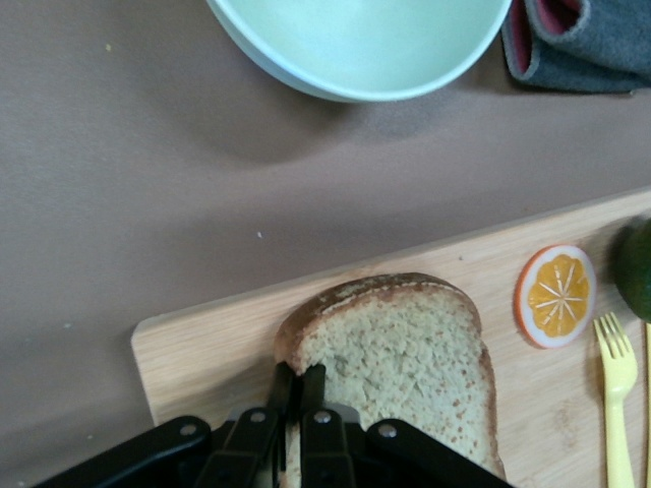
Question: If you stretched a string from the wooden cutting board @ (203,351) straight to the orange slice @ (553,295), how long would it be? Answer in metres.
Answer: About 0.181 m

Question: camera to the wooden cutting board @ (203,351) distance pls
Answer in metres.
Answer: About 0.160 m

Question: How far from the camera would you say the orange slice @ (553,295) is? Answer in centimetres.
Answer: About 21.2 cm

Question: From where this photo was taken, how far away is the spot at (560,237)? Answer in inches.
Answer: About 8.5 in

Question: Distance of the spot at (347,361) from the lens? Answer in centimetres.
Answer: About 15.9 cm

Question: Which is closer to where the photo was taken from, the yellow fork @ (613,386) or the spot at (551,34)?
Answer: The spot at (551,34)

